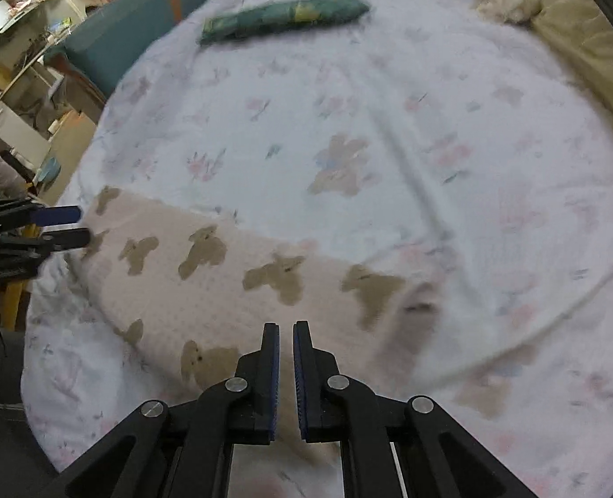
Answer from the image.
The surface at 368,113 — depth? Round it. The camera is 24 cm from the surface at 368,113.
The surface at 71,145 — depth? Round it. The camera is 136 cm from the surface at 71,145.
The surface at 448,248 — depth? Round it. The camera is 18 cm from the surface at 448,248.
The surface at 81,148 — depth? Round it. The camera is 129 cm from the surface at 81,148.
